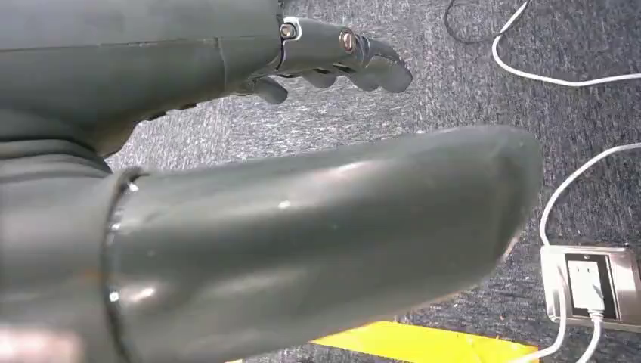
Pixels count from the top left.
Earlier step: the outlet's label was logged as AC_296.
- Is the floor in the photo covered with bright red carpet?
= No, the carpet is grey.
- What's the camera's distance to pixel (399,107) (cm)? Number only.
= 62.5
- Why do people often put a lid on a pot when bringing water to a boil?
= The lid traps heat, so the water boils sooner.
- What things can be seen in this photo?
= A dark robotic hand, a grey carpet, white cables, a floor outlet with a metal plate, and a yellow strip are in view.
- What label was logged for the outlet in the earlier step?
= AC_296
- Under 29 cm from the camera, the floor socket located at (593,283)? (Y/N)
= N.
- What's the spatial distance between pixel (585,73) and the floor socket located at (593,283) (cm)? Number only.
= 31.4
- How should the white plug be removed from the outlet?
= Grip the body of the plug and pull it straight out rather than tugging on the cable.
